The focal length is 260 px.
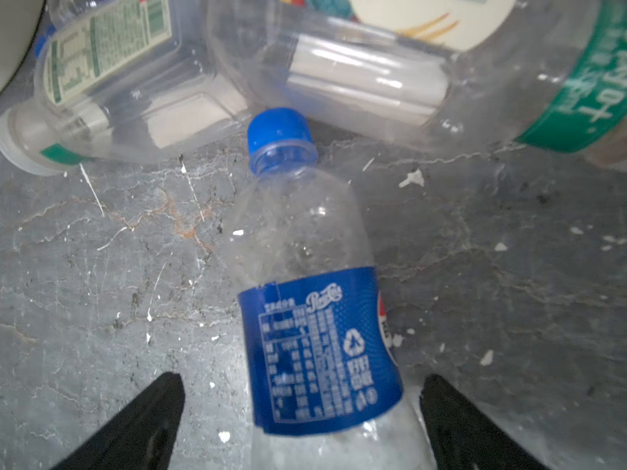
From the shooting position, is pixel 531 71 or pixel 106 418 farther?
pixel 106 418

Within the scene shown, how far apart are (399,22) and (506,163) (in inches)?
3.12

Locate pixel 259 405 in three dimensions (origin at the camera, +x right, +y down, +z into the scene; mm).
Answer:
(-17, 51, 83)

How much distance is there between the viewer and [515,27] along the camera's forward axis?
0.07 m

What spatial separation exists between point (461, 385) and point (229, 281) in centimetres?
12.6

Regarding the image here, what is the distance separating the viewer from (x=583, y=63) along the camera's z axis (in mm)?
76

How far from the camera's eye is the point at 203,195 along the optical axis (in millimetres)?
162

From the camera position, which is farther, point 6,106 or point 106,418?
point 6,106

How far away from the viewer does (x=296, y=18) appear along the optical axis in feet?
0.26

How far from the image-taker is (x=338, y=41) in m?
0.08

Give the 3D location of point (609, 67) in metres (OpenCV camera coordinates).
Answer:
(0.080, -0.043, 0.076)

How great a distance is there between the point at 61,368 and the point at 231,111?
224 millimetres

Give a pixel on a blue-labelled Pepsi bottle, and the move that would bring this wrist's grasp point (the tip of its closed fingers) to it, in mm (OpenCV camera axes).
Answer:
[309,326], offset (4, -25, -14)

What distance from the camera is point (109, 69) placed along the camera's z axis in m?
0.11

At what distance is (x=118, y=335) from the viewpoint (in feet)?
0.58

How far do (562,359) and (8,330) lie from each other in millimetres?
377

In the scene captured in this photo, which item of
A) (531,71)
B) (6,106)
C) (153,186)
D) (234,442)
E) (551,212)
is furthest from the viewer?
(6,106)

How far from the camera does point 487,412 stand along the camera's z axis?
0.12m
